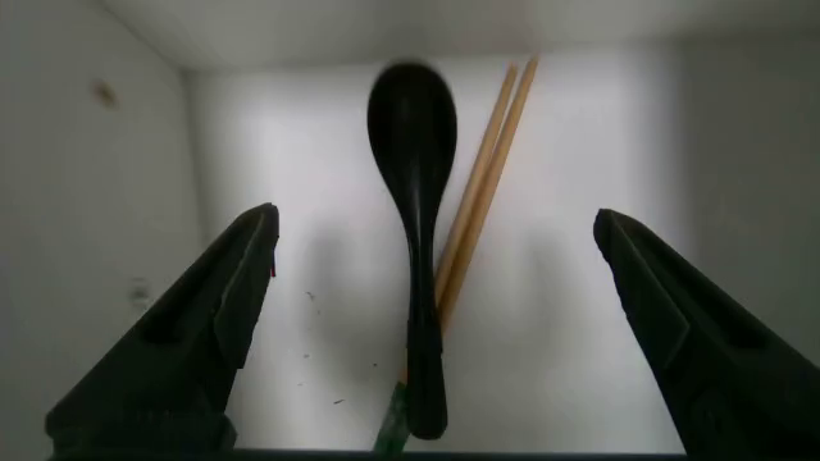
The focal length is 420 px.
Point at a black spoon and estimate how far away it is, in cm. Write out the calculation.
Position in the image: (411, 108)
Opposite edges: (412, 63), (412, 434)
Apparent size = 434 - 63 = 371 px
Actual size: about 17.7 cm
Depth = focal length * actual size / apparent size = 420 * 17.7 / 371 = 20.0 cm
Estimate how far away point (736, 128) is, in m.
0.228
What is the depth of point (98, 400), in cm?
6.2
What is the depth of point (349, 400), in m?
0.207
